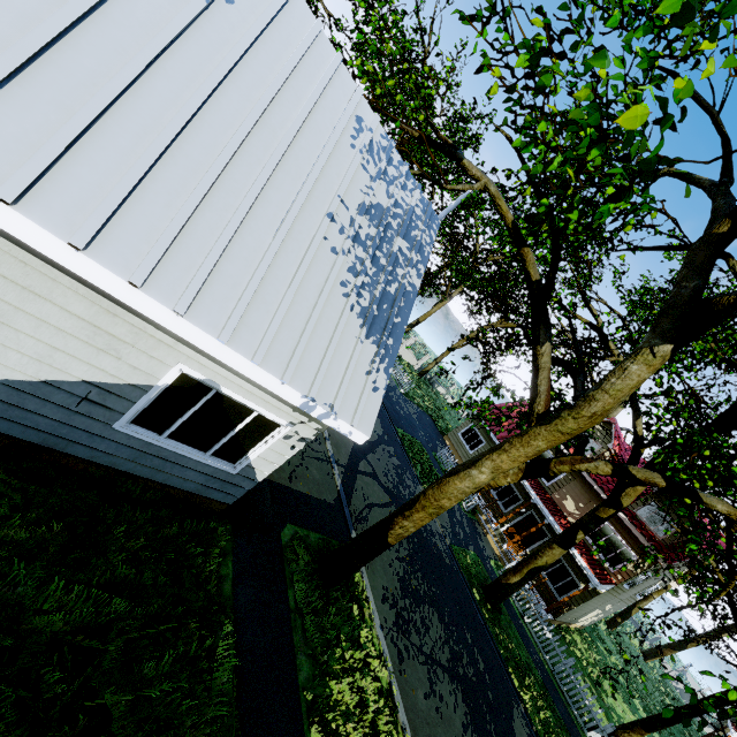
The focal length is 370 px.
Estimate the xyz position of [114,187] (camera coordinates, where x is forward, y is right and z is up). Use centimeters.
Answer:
(332, -229, 163)

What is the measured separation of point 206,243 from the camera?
13.1ft

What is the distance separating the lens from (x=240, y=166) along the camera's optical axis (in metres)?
4.30

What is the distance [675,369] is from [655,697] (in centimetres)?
3016

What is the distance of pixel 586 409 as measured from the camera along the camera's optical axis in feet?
19.8

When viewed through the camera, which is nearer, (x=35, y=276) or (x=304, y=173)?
(x=35, y=276)

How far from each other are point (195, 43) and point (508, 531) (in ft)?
80.3

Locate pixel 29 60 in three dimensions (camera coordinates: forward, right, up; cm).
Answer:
(295, -271, 246)

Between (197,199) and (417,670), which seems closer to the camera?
(197,199)

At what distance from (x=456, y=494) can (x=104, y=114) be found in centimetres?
693

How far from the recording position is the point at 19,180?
9.34 ft

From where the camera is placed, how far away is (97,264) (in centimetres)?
325

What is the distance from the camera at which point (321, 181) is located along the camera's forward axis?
526 centimetres

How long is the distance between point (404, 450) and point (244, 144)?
16.7 m

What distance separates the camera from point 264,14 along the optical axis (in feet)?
14.9

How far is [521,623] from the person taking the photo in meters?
15.9

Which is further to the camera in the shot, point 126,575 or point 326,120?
point 326,120

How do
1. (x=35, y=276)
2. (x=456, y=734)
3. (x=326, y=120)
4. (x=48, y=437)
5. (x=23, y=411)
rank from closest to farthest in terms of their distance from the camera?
(x=35, y=276) → (x=23, y=411) → (x=48, y=437) → (x=326, y=120) → (x=456, y=734)

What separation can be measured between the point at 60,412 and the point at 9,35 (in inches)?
146

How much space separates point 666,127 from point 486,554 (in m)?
19.9

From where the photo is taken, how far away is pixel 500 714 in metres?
10.2

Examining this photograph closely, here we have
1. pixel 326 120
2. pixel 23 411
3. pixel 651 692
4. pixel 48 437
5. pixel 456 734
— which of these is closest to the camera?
pixel 23 411

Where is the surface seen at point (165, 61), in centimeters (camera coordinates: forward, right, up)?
(372, -205, 310)
